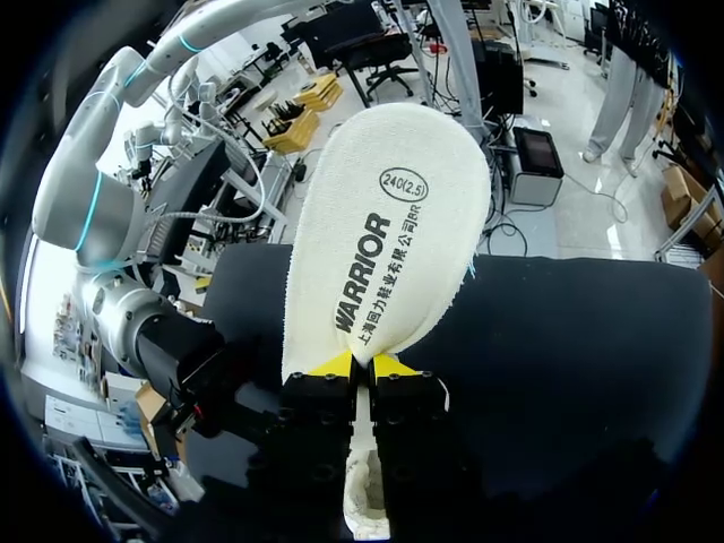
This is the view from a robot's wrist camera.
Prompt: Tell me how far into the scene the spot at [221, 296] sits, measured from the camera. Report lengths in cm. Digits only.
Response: 46.3

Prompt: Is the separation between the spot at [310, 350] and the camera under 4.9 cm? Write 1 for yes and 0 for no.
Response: 0

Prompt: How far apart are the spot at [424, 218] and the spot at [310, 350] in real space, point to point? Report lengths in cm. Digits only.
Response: 8.3

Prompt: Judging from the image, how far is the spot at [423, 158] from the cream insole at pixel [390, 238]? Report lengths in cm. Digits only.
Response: 3.2

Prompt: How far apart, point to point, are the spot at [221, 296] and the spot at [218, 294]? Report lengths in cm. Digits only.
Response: 1.3

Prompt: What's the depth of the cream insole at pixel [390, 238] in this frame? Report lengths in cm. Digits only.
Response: 9.0

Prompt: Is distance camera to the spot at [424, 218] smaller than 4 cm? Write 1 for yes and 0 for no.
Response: 0

